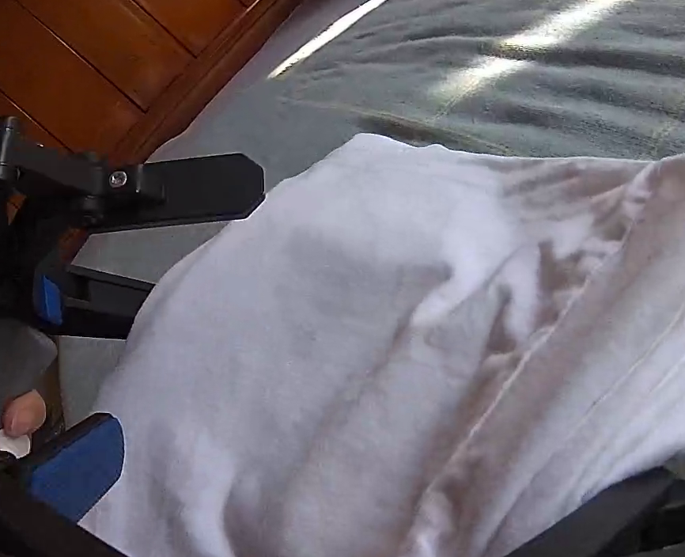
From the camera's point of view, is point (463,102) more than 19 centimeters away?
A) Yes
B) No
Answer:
A
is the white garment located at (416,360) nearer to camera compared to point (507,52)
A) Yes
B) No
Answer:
A
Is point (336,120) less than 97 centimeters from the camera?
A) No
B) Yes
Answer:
B
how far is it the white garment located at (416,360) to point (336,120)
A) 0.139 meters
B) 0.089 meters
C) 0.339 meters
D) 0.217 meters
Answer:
C
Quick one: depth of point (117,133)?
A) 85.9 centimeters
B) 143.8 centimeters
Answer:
A
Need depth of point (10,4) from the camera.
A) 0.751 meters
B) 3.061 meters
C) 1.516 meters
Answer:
A
